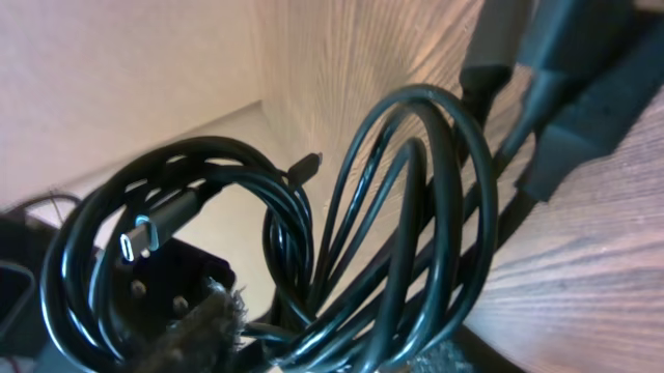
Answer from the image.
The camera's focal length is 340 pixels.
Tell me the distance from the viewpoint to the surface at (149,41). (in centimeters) 60.8
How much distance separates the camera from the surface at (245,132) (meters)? 1.052
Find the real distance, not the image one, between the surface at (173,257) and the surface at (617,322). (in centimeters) 27.4
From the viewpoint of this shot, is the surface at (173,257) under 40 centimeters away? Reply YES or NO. YES.
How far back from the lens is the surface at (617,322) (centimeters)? 21.2
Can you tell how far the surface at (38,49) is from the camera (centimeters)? 51.4
